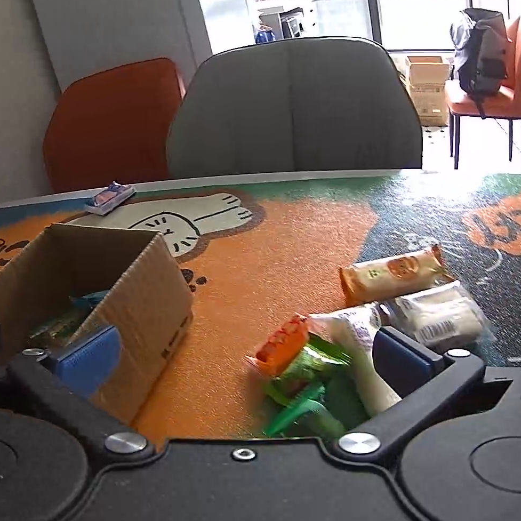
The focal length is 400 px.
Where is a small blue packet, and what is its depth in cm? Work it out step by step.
Position in the image: (111, 197)
Opposite edges: (88, 213), (128, 185)
Span in the image = √((128 − 88)² + (213 − 185)²) = 49 px
True span ≈ 7.7 cm
Depth = focal length × true span ÷ span in the image = 400 × 7.7 ÷ 49 = 62.9 cm
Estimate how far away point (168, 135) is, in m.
0.74
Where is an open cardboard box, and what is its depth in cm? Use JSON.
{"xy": [147, 287], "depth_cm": 29.2}
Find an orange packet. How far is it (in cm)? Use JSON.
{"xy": [392, 273], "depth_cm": 33.6}
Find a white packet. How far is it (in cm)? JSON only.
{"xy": [440, 313], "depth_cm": 28.1}
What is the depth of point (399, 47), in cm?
276.2
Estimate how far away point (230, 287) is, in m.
0.40
